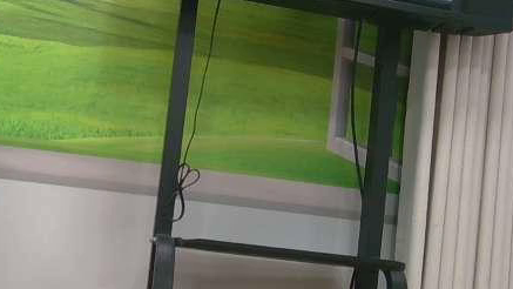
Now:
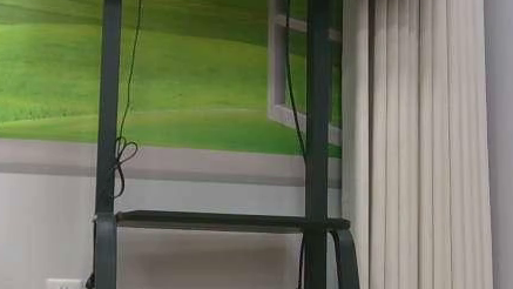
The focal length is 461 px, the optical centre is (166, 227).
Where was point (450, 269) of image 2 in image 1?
out of view
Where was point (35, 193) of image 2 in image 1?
[97, 208]
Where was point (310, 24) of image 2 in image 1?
[378, 59]
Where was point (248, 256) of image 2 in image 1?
[296, 285]
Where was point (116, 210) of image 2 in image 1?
[175, 235]
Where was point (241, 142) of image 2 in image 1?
[298, 172]
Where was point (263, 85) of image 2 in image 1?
[325, 116]
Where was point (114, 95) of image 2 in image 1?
[180, 122]
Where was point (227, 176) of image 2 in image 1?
[282, 205]
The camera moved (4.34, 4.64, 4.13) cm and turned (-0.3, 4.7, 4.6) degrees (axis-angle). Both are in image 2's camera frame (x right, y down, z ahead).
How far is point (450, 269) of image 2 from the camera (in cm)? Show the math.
Same point in image 1: out of view, so can't triangulate
Depth by eye ≈ 112.5 cm
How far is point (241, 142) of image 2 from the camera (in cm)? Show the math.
Same point in image 1: (298, 172)
Lens distortion: small
Without the rotation = (298, 172) rotated by (0.3, -4.7, -4.6) degrees = (253, 162)
Disparity in y = 162 - 142 = 20 px
Pixels from centre = 162 - 227 = -65 px
Depth = (focal length * move down - pixels from centre * move ahead) / disparity = (461 * 4.64 - (-65) * 4.13) / 20 = (2139.04 - (-268.45)) / 20 = 2407.49 / 20 = 120.4 cm
